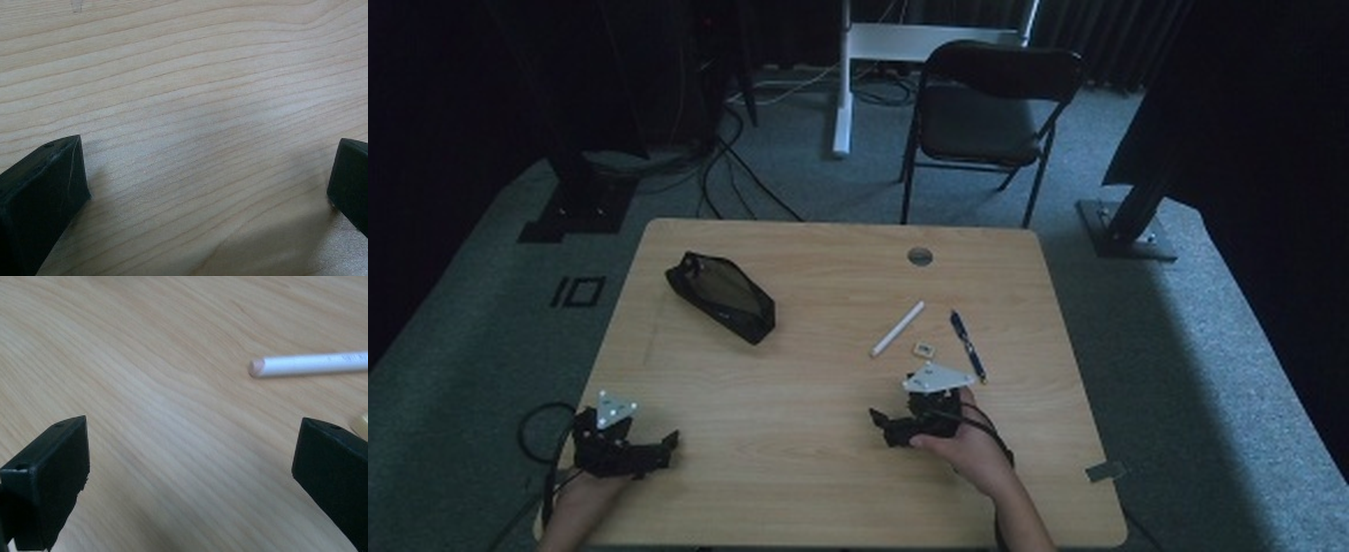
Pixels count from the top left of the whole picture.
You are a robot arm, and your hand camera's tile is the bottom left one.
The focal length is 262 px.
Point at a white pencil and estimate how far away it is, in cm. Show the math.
Position in the image: (337, 363)
Edges: (333, 352), (334, 372)
Apparent size = √((334 - 333)² + (372 - 352)²) = 20 px
Real size ≈ 1.3 cm
Depth = focal length · real size / apparent size = 262 · 1.3 / 20 = 17.0 cm
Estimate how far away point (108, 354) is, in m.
0.198
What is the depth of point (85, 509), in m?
0.133
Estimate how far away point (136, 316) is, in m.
0.225
